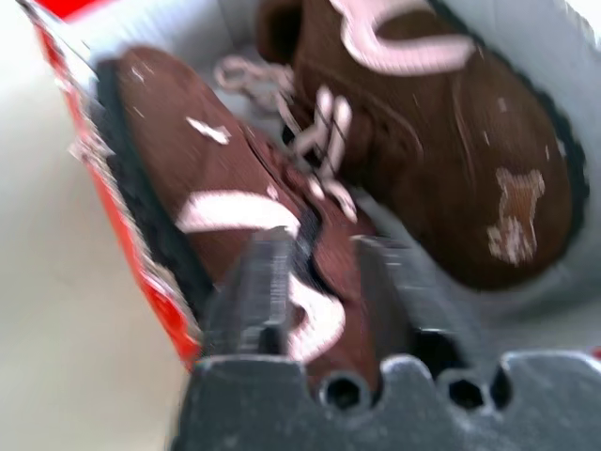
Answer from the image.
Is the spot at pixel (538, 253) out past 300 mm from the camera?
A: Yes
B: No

B

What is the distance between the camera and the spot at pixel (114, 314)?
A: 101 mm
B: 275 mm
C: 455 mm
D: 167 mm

D

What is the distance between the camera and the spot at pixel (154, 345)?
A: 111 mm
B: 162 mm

B

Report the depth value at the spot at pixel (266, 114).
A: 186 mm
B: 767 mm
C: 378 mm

A

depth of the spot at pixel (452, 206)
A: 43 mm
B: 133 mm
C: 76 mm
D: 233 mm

B

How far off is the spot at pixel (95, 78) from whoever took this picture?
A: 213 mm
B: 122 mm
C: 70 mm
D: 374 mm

B

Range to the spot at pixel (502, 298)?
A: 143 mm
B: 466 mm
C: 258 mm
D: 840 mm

A

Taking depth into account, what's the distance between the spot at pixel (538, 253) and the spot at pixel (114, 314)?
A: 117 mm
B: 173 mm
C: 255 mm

B

